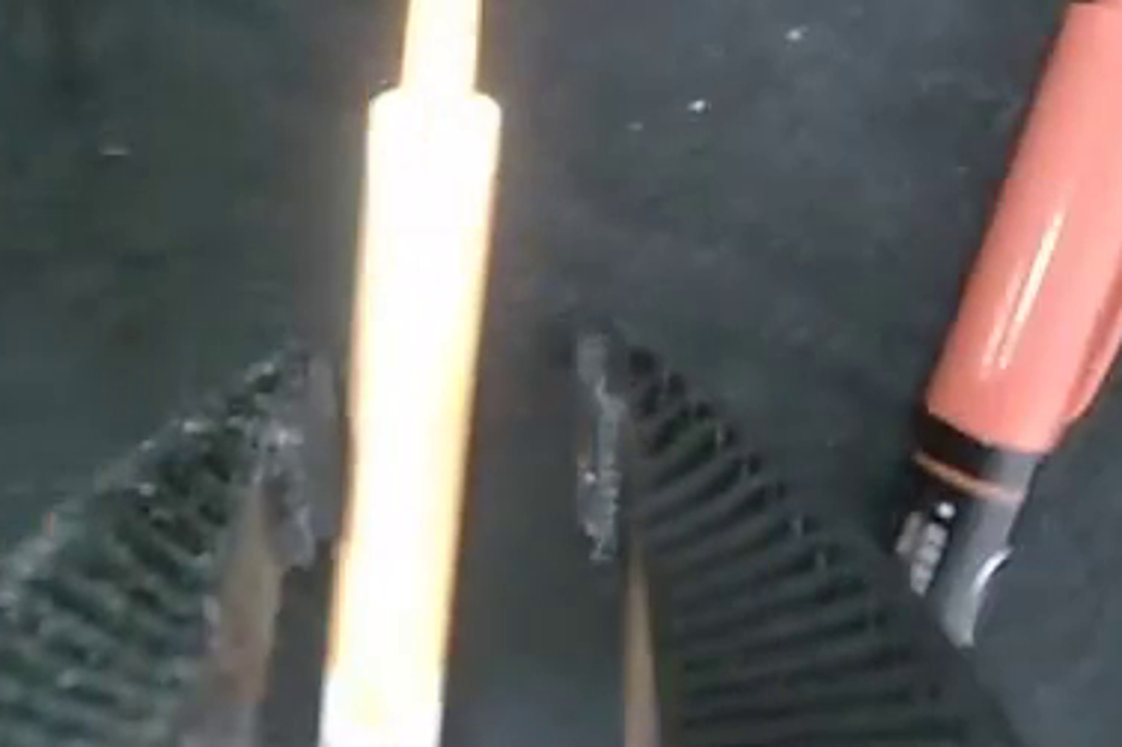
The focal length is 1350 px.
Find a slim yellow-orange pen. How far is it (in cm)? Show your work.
Pixel: (415, 260)
Endpoints: (350, 453), (466, 462)
Size in pixels = √((466 − 350)² + (462 − 453)²) = 116 px
Physical size ≈ 1.1 cm
Depth = focal length × physical size / size in pixels = 1350 × 1.1 / 116 = 12.8 cm
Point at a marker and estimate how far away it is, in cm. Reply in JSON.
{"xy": [1063, 260], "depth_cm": 12.1}
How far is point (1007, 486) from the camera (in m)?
0.13
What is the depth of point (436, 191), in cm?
11.7
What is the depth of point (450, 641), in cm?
13.5
